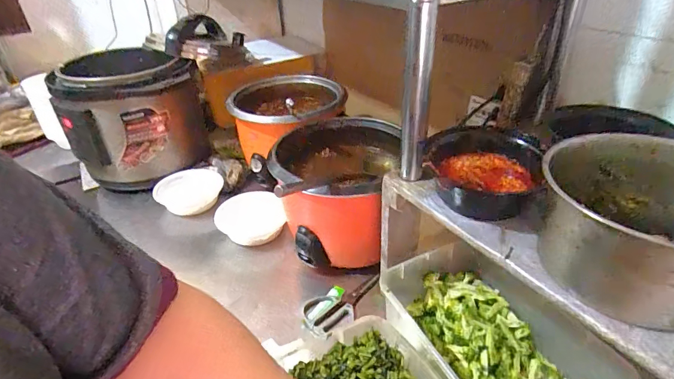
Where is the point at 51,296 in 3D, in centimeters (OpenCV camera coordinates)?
(-17.5, 6.6, 24.0)

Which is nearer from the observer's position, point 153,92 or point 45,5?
point 153,92

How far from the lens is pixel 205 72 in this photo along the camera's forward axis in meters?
1.106

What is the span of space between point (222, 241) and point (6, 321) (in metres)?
0.634

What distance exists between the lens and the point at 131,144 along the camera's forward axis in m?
0.912

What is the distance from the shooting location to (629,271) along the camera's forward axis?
0.329 meters

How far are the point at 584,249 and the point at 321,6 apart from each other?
0.855 metres

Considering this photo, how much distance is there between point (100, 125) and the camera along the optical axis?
889 millimetres

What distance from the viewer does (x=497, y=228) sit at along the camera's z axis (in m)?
0.472

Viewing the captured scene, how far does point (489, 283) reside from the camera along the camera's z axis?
0.660m

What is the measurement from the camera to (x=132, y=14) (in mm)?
1503

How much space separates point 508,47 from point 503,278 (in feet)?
1.443

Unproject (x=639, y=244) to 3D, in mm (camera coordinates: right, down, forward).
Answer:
(241, 44, 310)

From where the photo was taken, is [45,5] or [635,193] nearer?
[635,193]

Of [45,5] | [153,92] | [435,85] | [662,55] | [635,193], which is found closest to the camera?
[635,193]

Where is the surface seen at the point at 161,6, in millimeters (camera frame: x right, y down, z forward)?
(-660, -692, 1472)

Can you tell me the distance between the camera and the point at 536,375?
55.8 cm

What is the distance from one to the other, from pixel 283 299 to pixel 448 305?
33.6cm

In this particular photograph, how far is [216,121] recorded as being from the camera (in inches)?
48.79

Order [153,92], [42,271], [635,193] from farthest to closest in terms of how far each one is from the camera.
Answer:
[153,92] → [635,193] → [42,271]

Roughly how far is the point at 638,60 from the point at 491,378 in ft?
1.608

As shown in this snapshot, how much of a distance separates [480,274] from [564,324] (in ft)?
0.455

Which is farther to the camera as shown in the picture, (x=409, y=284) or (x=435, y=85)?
(x=435, y=85)
